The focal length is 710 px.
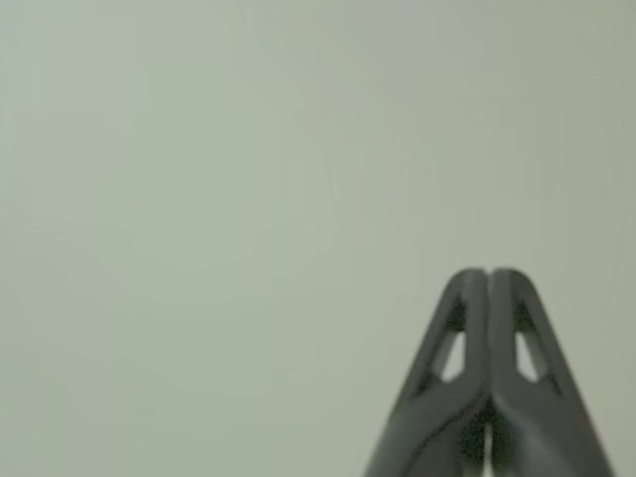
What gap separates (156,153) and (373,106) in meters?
0.236

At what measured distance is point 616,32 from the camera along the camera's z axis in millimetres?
617

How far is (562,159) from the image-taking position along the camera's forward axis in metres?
0.686

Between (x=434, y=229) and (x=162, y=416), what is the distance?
454mm

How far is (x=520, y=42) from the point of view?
2.112 ft

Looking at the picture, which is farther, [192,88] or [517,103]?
[192,88]

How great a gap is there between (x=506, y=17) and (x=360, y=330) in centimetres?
39.6

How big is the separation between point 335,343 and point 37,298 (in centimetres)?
35.1

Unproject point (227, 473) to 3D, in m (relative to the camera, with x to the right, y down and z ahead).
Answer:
(-0.119, 0.319, 1.001)

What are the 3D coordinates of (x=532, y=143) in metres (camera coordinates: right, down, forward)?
(0.215, -0.098, 0.687)

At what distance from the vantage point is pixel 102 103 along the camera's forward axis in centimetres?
77.8

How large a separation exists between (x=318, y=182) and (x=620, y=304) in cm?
36.5

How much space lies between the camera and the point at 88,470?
3.448 feet

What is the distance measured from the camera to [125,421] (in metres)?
0.991

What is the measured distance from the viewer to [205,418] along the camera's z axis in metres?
0.959

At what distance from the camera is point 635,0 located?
1.967ft

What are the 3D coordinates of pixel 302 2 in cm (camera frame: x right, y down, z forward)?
(-1.2, -22.1, 68.0)

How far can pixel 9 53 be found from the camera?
774 mm

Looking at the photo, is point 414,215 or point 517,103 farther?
point 414,215

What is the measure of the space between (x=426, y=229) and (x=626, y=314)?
0.254 metres
